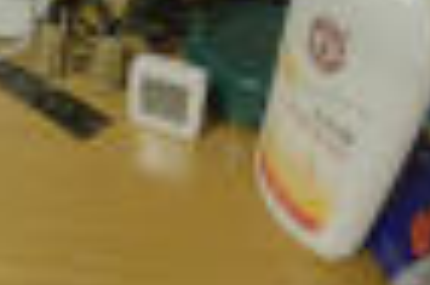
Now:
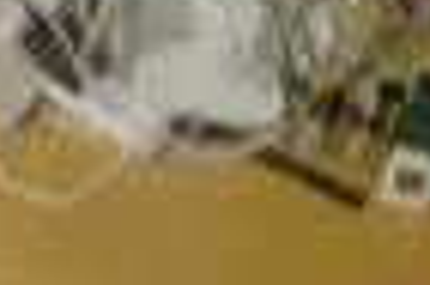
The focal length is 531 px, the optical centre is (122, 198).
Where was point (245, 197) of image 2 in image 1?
out of view
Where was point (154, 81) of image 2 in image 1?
out of view
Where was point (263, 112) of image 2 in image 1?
[14, 22]
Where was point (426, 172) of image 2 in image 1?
[184, 85]
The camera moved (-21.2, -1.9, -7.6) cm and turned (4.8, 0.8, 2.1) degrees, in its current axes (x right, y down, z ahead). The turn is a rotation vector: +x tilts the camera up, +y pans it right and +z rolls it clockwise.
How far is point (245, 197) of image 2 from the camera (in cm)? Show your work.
Match in image 1: out of view, so can't triangulate
Depth by eye ≈ 39.9 cm
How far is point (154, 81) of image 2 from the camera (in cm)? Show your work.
Match in image 1: out of view, so can't triangulate
Depth by eye ≈ 48.0 cm
